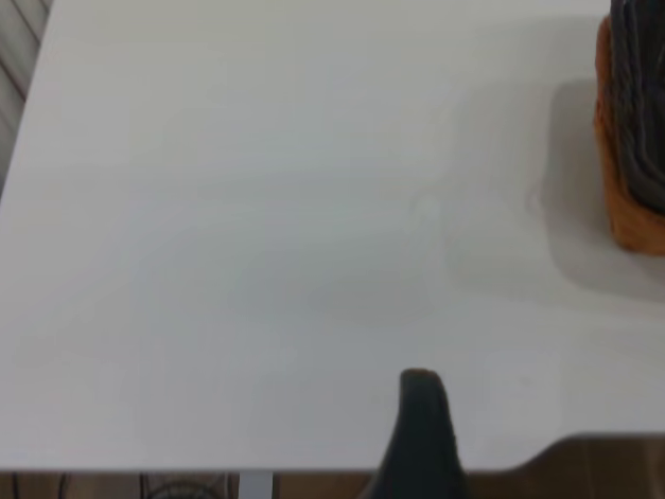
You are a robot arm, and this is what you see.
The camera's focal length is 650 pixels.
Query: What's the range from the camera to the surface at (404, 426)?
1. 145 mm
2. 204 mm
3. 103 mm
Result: 3
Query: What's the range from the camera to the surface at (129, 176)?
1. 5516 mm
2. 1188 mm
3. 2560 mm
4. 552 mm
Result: 4
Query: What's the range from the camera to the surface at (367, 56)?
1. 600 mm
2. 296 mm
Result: 1
